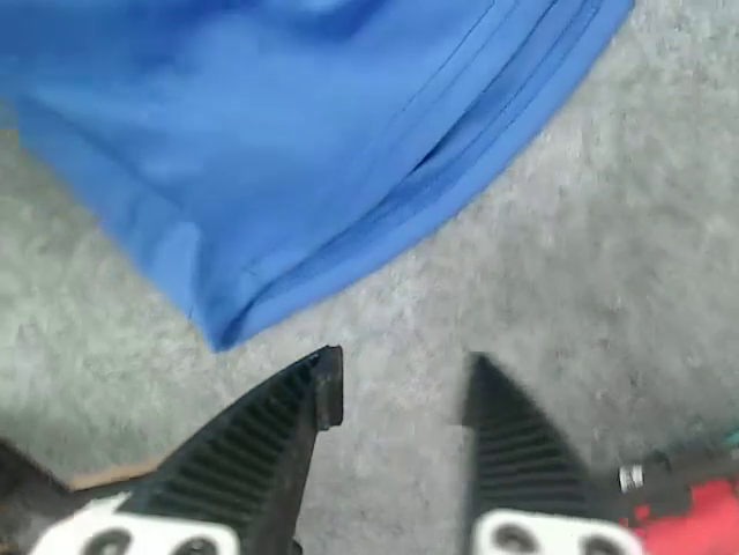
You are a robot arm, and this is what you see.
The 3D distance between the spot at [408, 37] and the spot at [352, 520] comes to 21.5 centimetres.
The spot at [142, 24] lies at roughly 18.7 centimetres from the camera.
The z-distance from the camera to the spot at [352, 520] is 25.2 centimetres.
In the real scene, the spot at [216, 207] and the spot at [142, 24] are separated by 6.9 centimetres, point to point.
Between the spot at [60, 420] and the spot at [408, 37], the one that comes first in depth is the spot at [408, 37].
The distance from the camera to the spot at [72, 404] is 22.5 centimetres.
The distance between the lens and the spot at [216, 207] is 20.6 centimetres.
